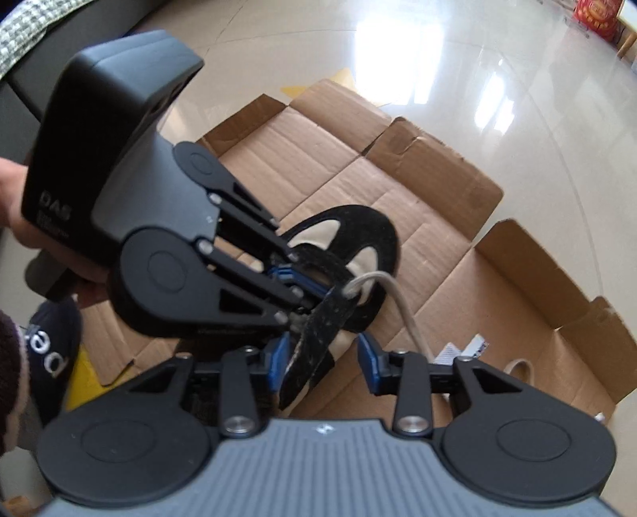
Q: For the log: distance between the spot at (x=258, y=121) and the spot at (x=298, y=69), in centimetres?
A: 14.3 centimetres
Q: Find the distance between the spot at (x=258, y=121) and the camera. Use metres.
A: 0.327 metres
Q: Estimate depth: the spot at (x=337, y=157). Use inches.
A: 12.2 inches
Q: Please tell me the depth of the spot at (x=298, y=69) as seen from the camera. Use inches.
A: 15.1 inches
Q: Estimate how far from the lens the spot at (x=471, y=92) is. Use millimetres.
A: 356 millimetres
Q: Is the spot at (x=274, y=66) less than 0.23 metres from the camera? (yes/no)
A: no
